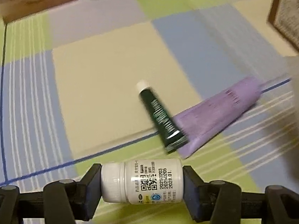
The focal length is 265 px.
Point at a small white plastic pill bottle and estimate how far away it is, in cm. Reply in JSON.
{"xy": [142, 182], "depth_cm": 13.4}
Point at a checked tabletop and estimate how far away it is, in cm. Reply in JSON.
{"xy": [95, 79], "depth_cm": 29.0}
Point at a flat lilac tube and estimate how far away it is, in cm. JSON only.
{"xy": [219, 115], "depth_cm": 24.4}
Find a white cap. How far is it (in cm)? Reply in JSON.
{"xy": [143, 86], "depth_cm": 27.8}
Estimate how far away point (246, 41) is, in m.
0.329
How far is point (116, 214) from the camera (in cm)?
20.2
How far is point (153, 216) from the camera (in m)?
0.202
